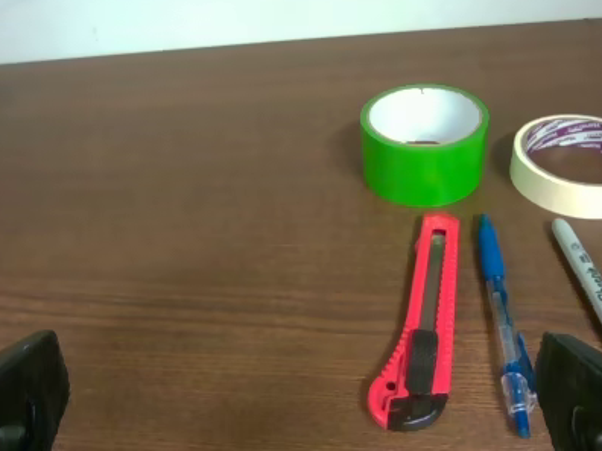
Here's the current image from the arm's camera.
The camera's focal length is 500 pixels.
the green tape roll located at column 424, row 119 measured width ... 0.08 m
